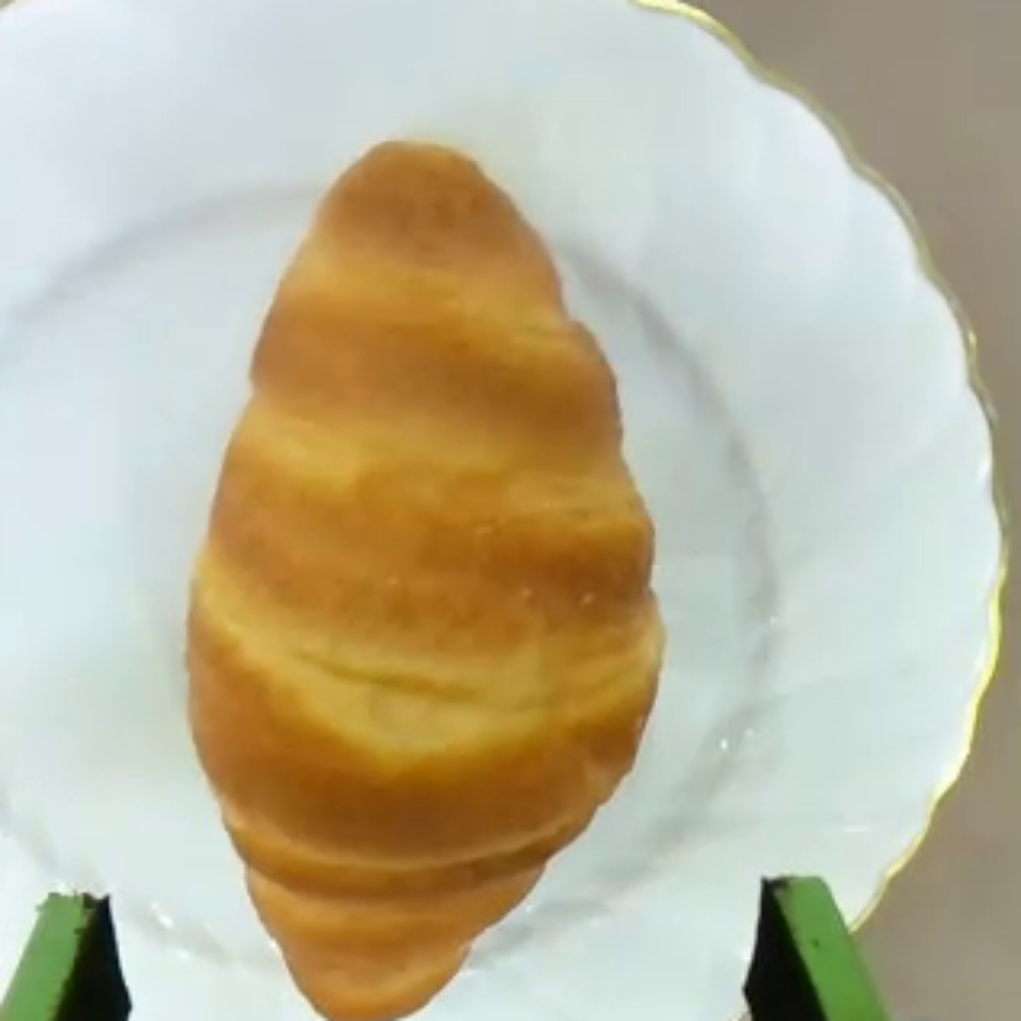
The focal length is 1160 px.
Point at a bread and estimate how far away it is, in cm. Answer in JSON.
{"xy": [428, 637], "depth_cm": 14.3}
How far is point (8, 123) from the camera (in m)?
0.149
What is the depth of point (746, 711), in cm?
19.3
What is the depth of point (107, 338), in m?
0.167
